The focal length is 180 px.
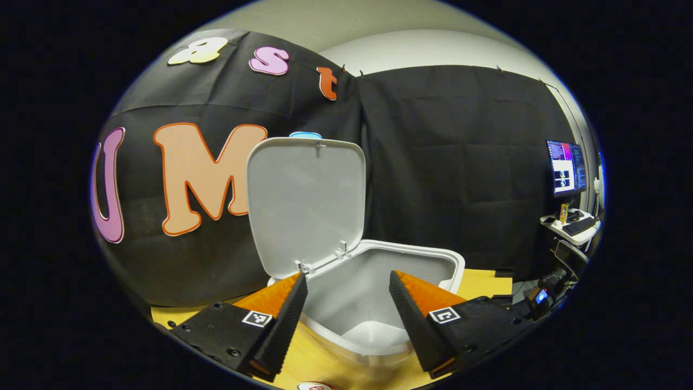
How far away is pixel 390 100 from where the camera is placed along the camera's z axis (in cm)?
78.7

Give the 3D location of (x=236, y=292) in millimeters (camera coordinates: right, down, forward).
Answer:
(-328, 309, 376)

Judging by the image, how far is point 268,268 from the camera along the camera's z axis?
171 mm

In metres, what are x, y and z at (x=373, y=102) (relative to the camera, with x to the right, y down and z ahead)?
(0.168, -0.671, 0.855)

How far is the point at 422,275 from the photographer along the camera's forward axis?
222 mm

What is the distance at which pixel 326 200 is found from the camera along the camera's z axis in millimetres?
228

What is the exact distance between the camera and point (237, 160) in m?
0.394

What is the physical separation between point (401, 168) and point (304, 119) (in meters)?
0.523

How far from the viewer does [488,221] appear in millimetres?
594

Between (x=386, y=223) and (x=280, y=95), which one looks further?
(x=386, y=223)

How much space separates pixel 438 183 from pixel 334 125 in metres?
0.568

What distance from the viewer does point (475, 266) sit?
2.146ft

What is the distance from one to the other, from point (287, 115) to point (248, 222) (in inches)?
16.90

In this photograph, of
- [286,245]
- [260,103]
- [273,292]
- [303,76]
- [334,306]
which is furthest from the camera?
[303,76]

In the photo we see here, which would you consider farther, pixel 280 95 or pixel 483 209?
pixel 483 209

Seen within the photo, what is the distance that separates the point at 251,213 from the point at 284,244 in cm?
5.9

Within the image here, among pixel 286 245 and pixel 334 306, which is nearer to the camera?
pixel 286 245

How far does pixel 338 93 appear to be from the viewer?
2.408 feet

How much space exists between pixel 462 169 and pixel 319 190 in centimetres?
70.4

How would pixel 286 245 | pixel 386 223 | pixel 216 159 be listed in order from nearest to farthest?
pixel 286 245 → pixel 216 159 → pixel 386 223

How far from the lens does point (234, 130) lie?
1.220 feet

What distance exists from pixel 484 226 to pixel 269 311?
2.878ft

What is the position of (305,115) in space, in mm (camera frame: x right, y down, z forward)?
(-161, -392, 598)
